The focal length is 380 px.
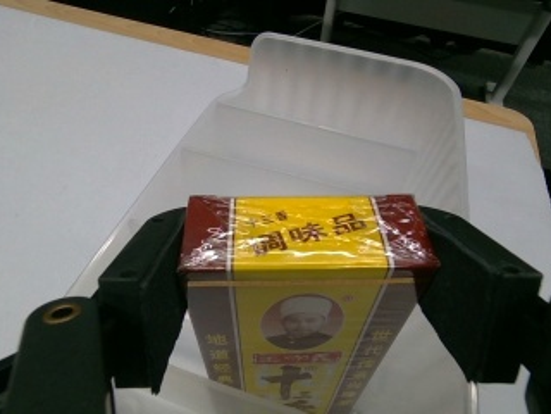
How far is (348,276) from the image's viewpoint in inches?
3.15

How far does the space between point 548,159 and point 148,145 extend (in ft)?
5.302

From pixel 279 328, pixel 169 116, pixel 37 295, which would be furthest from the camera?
pixel 169 116

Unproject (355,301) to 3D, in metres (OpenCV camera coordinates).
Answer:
(0.018, 0.022, 0.086)

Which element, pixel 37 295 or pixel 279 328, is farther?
pixel 37 295

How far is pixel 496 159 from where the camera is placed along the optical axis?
1.051ft

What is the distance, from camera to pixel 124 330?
0.212 feet

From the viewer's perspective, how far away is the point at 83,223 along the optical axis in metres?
0.242

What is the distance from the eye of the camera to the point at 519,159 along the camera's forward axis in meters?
0.323

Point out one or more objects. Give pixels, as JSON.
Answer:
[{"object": "clear bin", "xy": [353, 111]}]

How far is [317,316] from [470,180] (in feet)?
0.860

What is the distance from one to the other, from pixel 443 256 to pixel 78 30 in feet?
1.498

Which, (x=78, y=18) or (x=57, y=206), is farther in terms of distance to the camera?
(x=78, y=18)

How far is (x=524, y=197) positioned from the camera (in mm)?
292

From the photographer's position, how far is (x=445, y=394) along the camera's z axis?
11.3 cm

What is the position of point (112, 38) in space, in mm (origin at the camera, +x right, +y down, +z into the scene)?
(-175, -180, 397)

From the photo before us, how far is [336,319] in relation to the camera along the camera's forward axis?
0.091m

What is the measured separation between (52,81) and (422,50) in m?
1.959
